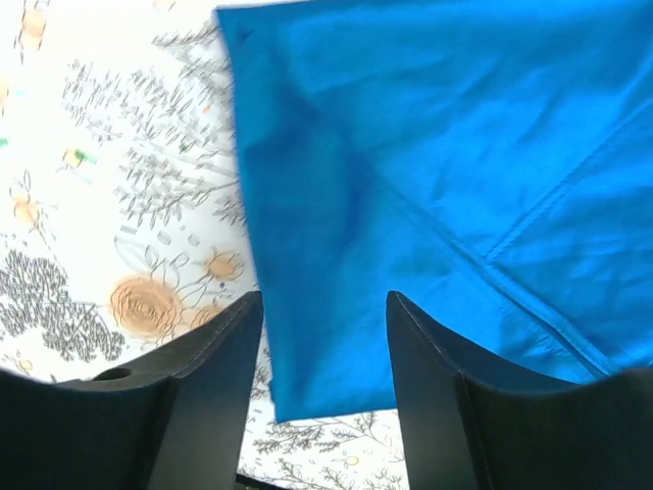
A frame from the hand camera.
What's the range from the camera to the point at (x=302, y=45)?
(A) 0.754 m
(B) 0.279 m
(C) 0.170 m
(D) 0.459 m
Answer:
C
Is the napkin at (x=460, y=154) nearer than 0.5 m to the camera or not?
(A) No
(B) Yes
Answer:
B
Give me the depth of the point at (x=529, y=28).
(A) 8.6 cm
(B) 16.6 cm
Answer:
B
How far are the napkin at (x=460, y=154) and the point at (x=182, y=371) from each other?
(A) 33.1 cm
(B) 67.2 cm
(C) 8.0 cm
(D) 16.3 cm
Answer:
D
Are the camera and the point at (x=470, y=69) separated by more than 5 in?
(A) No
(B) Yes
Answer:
B
